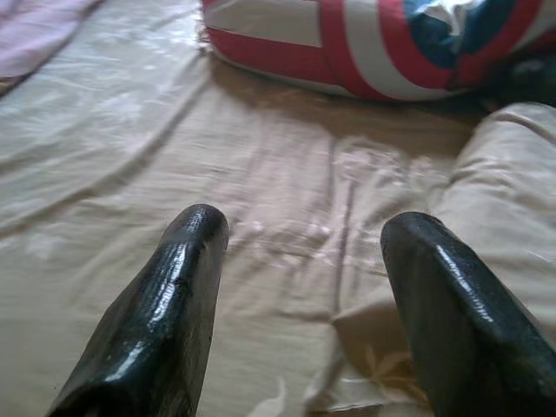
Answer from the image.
Query: Is the spot at pixel 227,393 in excess of 18 centimetres from the lens? Yes or no?
Result: Yes
Query: Guess how far the spot at pixel 270,242 is from the lens. I need it in centimeters.
Result: Measured from the camera, the spot at pixel 270,242 is 42.7 centimetres away.
Query: I want to know how far the spot at pixel 302,234 is from the camera. I need it in centimeters.
Result: The distance between the camera and the spot at pixel 302,234 comes out to 44.4 centimetres.
Query: How do the spot at pixel 411,395 and the spot at pixel 241,31 compare, which is closer to the camera?
Result: When the spot at pixel 411,395 and the spot at pixel 241,31 are compared by distance to the camera, the closer is the spot at pixel 411,395.
Query: How far is the spot at pixel 227,393 to the spot at pixel 411,395, in centimeters?
Result: Going straight from the spot at pixel 227,393 to the spot at pixel 411,395 covers 16.8 centimetres.
Query: Estimate the camera's range to the spot at pixel 367,215. I need it in centimeters.
Result: Relative to the camera, the spot at pixel 367,215 sits at a depth of 48.9 centimetres.
